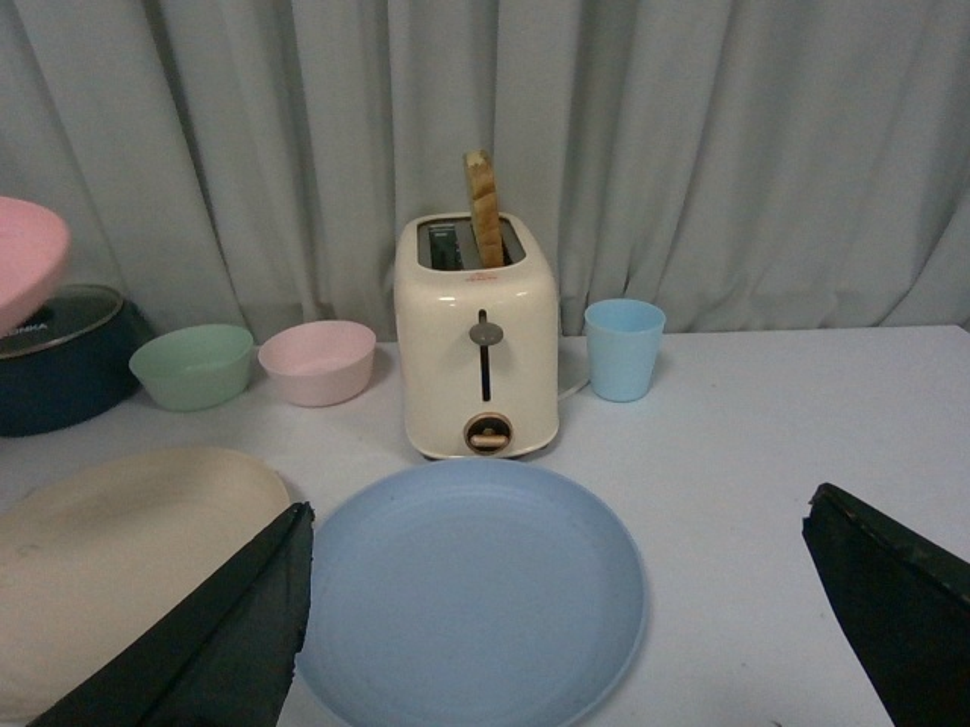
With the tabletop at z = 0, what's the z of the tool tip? 25.5 centimetres
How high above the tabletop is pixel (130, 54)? 31.1 centimetres
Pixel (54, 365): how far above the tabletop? 6.5 centimetres
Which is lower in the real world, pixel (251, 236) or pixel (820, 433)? pixel (820, 433)
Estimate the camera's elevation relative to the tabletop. 32.5 centimetres
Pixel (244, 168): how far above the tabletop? 21.0 centimetres
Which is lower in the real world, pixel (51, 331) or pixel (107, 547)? pixel (107, 547)
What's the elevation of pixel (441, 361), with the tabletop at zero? 10.4 centimetres
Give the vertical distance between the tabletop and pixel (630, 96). 27.0 centimetres
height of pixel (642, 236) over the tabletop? 13.1 centimetres
